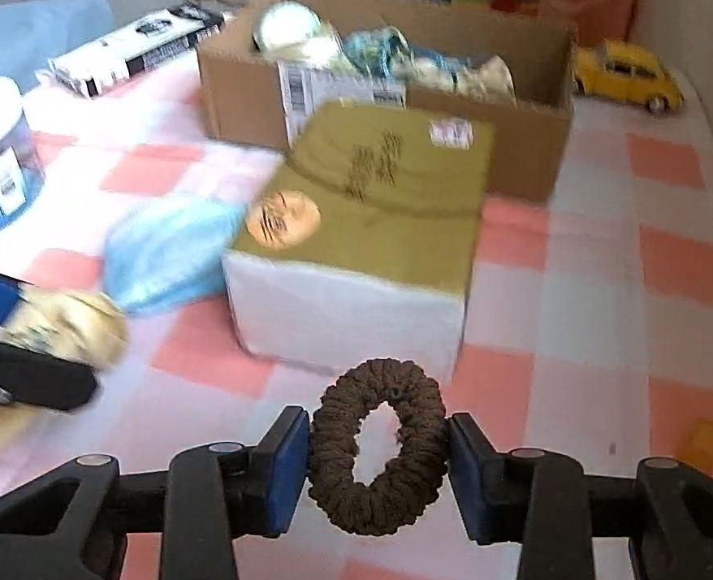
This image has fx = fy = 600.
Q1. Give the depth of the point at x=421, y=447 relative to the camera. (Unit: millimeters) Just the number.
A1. 129

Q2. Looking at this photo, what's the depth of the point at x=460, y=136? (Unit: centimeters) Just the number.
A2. 28.7

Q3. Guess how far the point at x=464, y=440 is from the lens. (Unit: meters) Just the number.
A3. 0.120

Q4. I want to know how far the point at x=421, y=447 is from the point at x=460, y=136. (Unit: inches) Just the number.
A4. 7.7

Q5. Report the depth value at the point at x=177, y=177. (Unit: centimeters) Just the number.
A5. 36.6

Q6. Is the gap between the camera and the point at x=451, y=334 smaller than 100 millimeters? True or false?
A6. False

